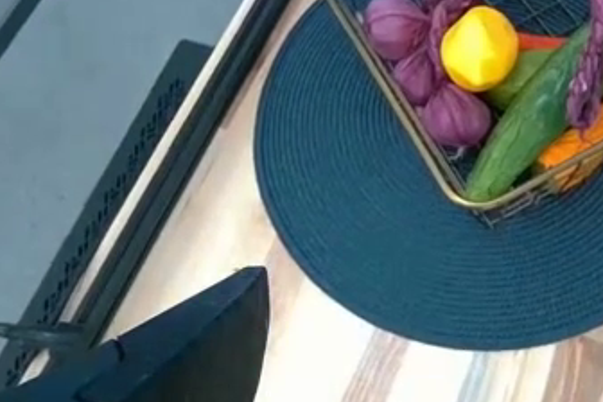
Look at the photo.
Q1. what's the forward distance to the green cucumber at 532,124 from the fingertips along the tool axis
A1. 29.3 centimeters

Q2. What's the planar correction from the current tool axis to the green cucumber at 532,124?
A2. right 8.5 centimeters / down 3.8 centimeters

